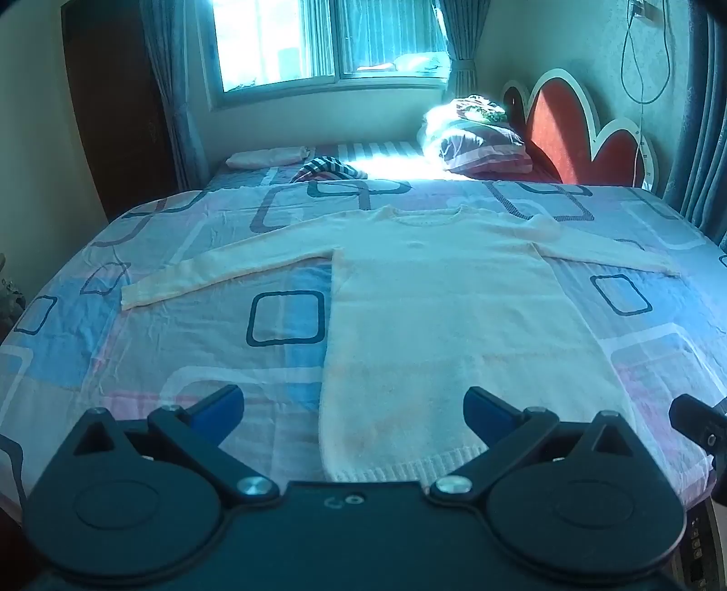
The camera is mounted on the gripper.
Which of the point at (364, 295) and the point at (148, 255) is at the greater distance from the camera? point at (148, 255)
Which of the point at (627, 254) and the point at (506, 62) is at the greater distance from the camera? point at (506, 62)
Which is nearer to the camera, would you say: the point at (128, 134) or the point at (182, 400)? point at (182, 400)
